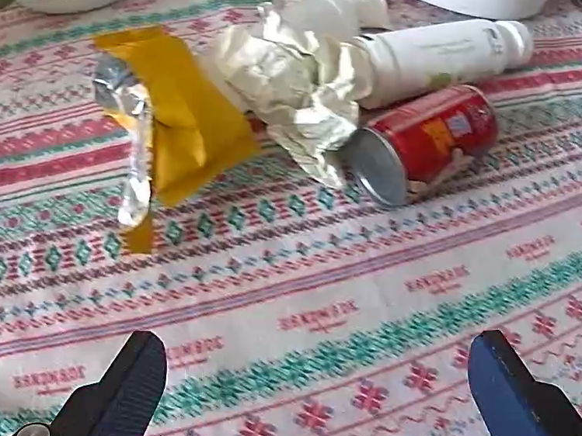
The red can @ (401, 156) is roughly five centimetres across.
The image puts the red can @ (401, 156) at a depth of twenty-five centimetres.
